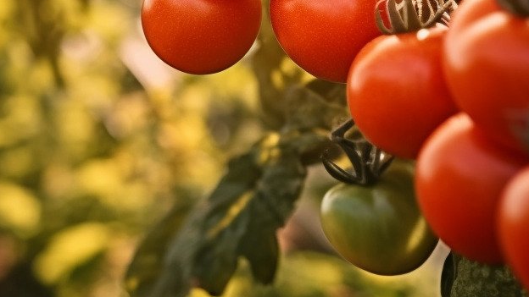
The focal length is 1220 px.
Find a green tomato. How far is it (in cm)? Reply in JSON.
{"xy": [378, 223], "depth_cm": 48.0}
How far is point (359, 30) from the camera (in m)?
0.438
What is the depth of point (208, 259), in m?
0.551
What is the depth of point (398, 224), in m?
0.478
